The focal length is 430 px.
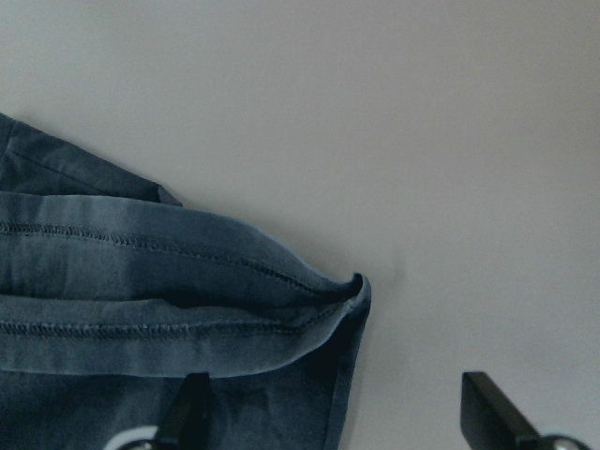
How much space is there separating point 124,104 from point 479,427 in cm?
23.5

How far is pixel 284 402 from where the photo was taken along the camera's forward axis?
0.20 meters

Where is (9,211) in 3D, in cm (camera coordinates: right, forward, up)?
(-15.0, 22.3, 0.6)

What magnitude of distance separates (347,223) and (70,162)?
0.15m

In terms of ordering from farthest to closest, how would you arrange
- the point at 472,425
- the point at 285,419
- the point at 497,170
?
the point at 497,170 > the point at 285,419 > the point at 472,425

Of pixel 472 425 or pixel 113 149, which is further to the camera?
pixel 113 149

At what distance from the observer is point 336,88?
0.24m

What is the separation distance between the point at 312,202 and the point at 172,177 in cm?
7.7

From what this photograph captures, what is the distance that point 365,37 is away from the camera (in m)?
0.25

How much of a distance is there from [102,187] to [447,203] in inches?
7.06

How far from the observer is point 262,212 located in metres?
0.23

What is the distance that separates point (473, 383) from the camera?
0.421ft

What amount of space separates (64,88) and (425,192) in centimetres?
21.7

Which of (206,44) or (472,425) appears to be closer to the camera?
(472,425)

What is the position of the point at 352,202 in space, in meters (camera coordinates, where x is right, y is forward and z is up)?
(0.026, 0.222, 0.010)

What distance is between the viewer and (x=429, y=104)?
0.23 m

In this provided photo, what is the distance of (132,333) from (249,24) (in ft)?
0.61

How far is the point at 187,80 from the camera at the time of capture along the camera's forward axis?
0.25 metres

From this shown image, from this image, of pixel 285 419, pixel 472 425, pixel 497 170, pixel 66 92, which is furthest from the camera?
pixel 66 92

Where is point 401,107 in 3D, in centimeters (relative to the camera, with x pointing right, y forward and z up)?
(5.5, 23.6, 6.3)

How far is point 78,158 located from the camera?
235 millimetres

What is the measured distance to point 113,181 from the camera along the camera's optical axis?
230 mm
